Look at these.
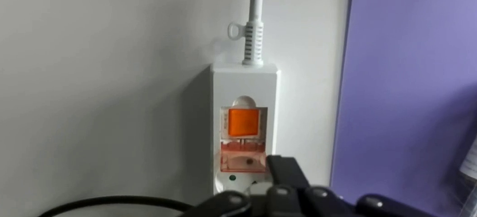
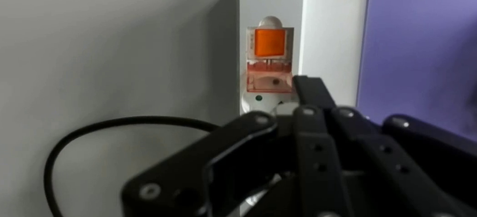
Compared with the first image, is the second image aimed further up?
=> No
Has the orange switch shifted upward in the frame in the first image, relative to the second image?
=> No
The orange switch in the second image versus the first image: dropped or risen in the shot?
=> Risen
